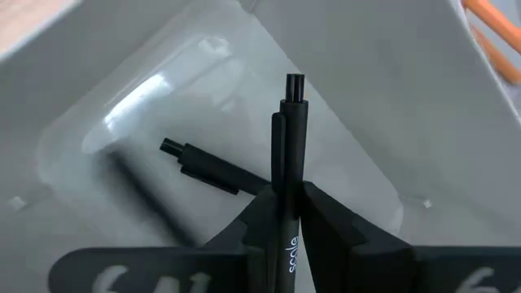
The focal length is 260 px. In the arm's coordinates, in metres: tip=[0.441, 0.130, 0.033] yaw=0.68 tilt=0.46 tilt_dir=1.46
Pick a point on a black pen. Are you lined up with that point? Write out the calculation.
Black pen: pixel (291, 139)
Where the gripper would land: (263, 184)
Gap right in the image: about -0.005 m, after correcting for the viewing angle (in raw pixels, the point is right of the landing spot)
Gap up in the image: about 0.022 m
Image right, in the arm's axes = (cos(yaw), sin(yaw)) = (cos(0.68), sin(0.68)) = (0.778, 0.629)
Image up, in the arm's axes = (-sin(yaw), cos(yaw)) = (-0.629, 0.778)
Move = gap right * image right + gap up * image up = -0.005 * (0.778, 0.629) + 0.022 * (-0.629, 0.778) = (-0.018, 0.014) m
New position = tip + move = (0.441, 0.130) + (-0.018, 0.014) = (0.423, 0.144) m
Distance to move = sqrt((-0.018)^2 + 0.014^2) = 0.023 m
Lined up (within 0.02 m)? 0.023 >= 0.02, so no
